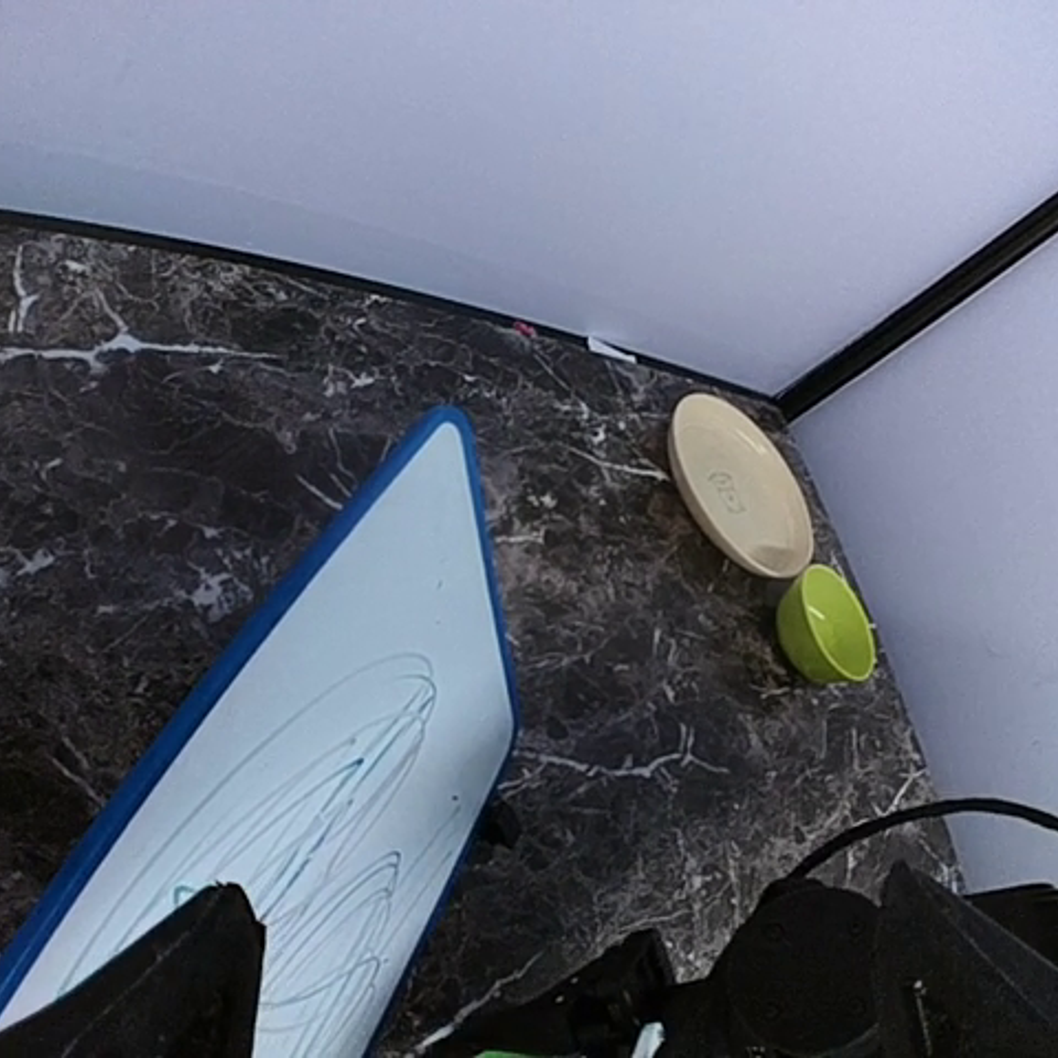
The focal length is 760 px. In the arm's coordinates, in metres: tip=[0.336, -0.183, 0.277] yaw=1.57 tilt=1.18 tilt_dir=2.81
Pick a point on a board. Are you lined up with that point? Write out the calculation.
Board: at (320, 776)
Spot straight below the gripper: (177, 960)
Error right in the picture ~ 0.012 m
Error up in the picture ~ 0.061 m
Picture right, in the arm's axes = (cos(yaw), sin(yaw)) = (cos(1.57), sin(1.57)) = (0.001, 1.000)
Picture up, in the arm's axes = (-sin(yaw), cos(yaw)) = (-1.000, 0.001)
Move = error right * picture right + error up * picture up = 0.012 * (0.001, 1.000) + 0.061 * (-1.000, 0.001) = (-0.061, 0.012) m
New position = tip + move = (0.336, -0.183) + (-0.061, 0.012) = (0.275, -0.171) m
Distance to move = sqrt((-0.061)**2 + 0.012**2) = 0.062 m
Lined up (within 0.02 m)? 0.062 >= 0.02, so no
